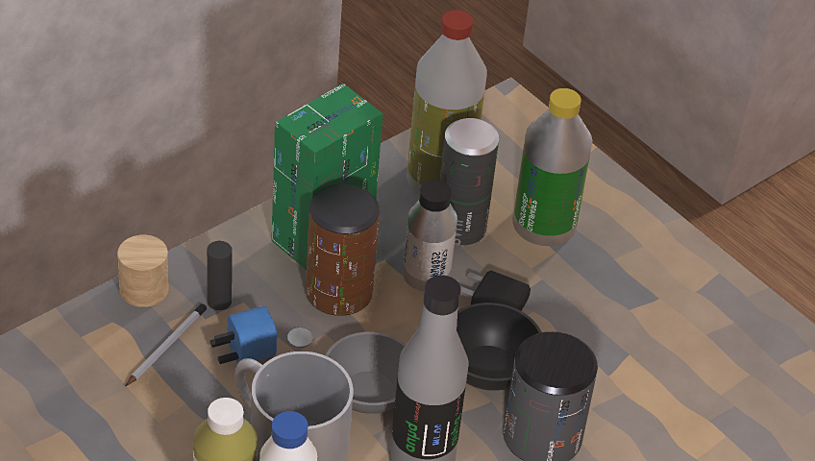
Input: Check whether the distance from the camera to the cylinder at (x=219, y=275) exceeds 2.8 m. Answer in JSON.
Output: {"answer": false}
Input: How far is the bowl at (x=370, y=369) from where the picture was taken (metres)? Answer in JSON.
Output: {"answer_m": 1.87}
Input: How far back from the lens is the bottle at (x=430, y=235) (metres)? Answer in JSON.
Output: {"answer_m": 1.89}
